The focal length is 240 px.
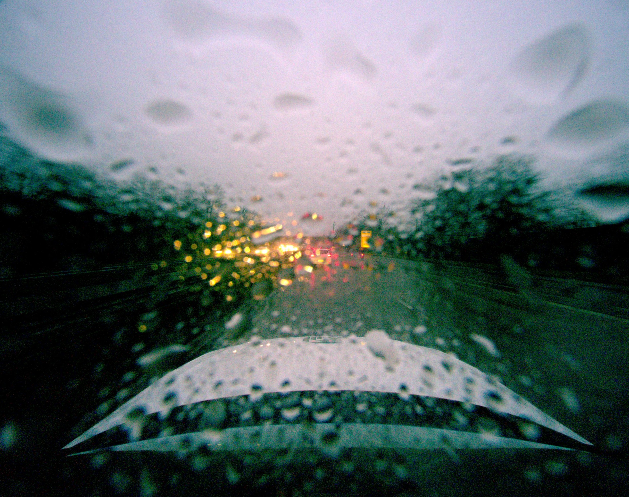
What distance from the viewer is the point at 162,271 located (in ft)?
14.4

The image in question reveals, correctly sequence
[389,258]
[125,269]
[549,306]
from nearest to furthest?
[125,269] < [549,306] < [389,258]

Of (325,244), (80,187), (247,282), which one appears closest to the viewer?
(247,282)

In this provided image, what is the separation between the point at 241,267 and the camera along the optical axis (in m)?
9.52

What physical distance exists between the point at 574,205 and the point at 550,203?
13.1ft

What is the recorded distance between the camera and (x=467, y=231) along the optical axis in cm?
2820

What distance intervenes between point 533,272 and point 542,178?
14.9 m

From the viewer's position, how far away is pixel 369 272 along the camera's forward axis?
2357 inches

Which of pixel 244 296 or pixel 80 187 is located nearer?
pixel 244 296

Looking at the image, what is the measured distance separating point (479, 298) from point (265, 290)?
686 cm

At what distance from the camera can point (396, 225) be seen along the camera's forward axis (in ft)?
192

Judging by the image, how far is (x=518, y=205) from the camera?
2363cm

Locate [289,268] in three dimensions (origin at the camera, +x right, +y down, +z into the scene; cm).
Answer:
(-212, 152, 1682)

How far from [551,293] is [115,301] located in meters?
11.5

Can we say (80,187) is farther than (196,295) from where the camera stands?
Yes

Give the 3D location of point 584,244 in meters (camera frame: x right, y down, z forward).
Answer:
(20.18, -0.16, 17.87)

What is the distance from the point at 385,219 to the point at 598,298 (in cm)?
5331

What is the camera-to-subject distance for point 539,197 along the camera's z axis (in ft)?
76.9

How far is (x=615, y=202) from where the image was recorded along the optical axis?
15.2 metres

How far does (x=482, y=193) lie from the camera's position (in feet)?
82.2

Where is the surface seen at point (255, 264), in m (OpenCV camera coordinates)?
(-3.02, 0.83, 11.20)

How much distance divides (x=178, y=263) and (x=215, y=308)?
150 cm

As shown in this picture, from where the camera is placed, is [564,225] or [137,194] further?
[137,194]
